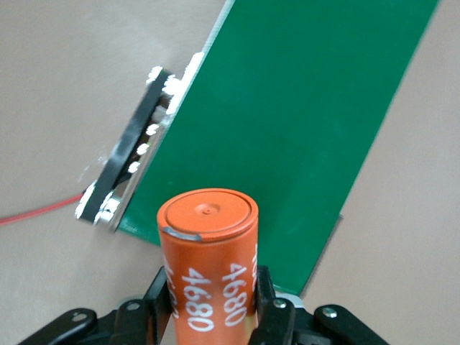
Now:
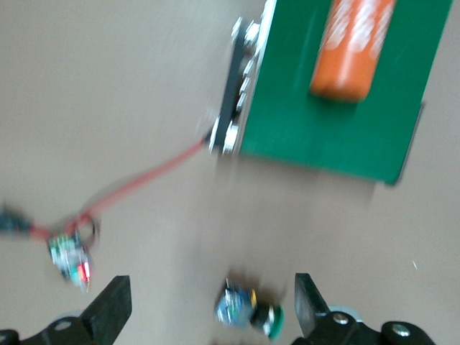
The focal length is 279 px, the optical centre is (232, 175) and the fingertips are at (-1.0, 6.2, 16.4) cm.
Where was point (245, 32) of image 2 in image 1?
[163, 84]
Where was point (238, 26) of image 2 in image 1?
[156, 77]
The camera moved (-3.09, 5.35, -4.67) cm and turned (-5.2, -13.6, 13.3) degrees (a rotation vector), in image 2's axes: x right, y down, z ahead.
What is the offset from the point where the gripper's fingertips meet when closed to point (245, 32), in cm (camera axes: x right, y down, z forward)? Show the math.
Match in image 1: (163, 84)
Lens distortion: small
Corrected for the turn = (163, 84) rotated by (5.2, 13.6, -13.3) degrees = (207, 70)
Parallax in x = 207 - 245 = -38 px
Pixels from centre = 207 - 232 = -25 px
Depth = (focal length * move right - pixels from centre * move ahead) / parallax = (279 * (-3.09) - (-25) * (-4.67)) / (-38) = (-862.11 - 116.75) / (-38) = -978.86 / (-38) = 25.8 cm
Right of the camera = (x - centre x) * depth / focal length = (245 - 232) * 25.8 / 279 = 1.2 cm
Down from the camera = (y - centre y) * depth / focal length = (32 - 175) * 25.8 / 279 = -13.2 cm
From the fingertips = (right, down, depth) - fingertips = (1.2, -13.2, 25.8) - (-1.0, 6.2, 16.4) = (2.2, -19.4, 9.4) cm
Would closing now pinch that exact spot? no
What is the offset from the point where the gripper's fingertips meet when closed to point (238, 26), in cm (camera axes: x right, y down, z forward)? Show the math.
Match in image 1: (156, 77)
Lens distortion: small
Corrected for the turn = (156, 77) rotated by (5.2, 13.6, -13.3) degrees = (199, 65)
Parallax in x = 199 - 238 = -39 px
Pixels from centre = 199 - 232 = -33 px
Depth = (focal length * move right - pixels from centre * move ahead) / parallax = (279 * (-3.09) - (-33) * (-4.67)) / (-39) = (-862.11 - 154.11) / (-39) = -1016.22 / (-39) = 26.1 cm
Right of the camera = (x - centre x) * depth / focal length = (238 - 232) * 26.1 / 279 = 0.6 cm
Down from the camera = (y - centre y) * depth / focal length = (26 - 175) * 26.1 / 279 = -13.9 cm
From the fingertips = (right, down, depth) - fingertips = (0.6, -13.9, 26.1) - (-1.0, 6.2, 16.4) = (1.6, -20.1, 9.7) cm
Would closing now pinch that exact spot? no
